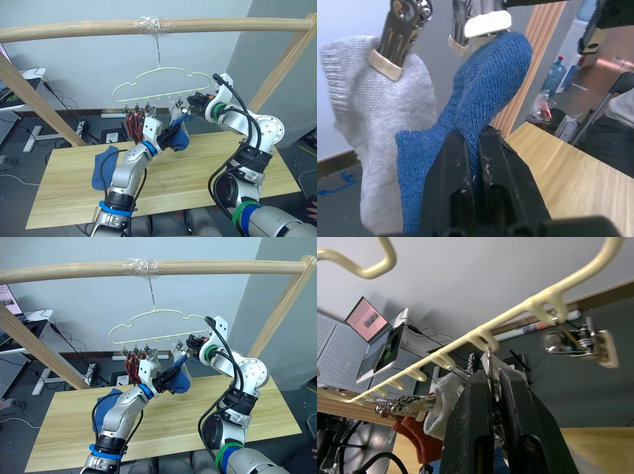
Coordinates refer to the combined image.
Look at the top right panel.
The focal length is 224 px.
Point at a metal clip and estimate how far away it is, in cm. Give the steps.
Pixel: (482, 18)
Opposite edges: (471, 13), (509, 13)
Apparent span = 509 − 471 = 38 px
True span ≈ 2.0 cm
Distance = focal length × true span ÷ apparent span = 224 × 2.0 ÷ 38 = 11.8 cm
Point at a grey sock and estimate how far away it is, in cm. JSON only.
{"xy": [381, 132], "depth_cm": 15.6}
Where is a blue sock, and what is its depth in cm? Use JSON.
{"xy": [483, 94], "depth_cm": 8.9}
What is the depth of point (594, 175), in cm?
43.7
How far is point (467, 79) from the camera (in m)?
0.101
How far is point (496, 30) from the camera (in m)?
0.116
